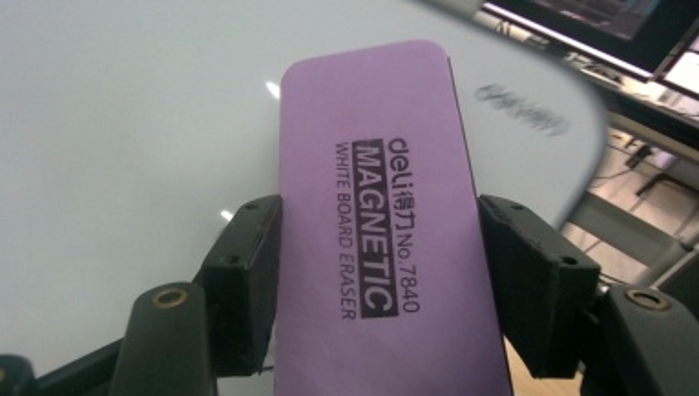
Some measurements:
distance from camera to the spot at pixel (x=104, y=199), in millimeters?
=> Around 156 millimeters.
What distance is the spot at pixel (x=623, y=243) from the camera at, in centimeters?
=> About 147.3 centimeters from the camera.
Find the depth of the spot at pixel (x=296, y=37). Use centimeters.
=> The depth is 15.5 centimeters.
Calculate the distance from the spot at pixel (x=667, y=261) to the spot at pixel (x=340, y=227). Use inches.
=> Just about 67.6 inches.
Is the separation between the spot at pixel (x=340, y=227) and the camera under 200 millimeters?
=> yes
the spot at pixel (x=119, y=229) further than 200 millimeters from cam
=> no
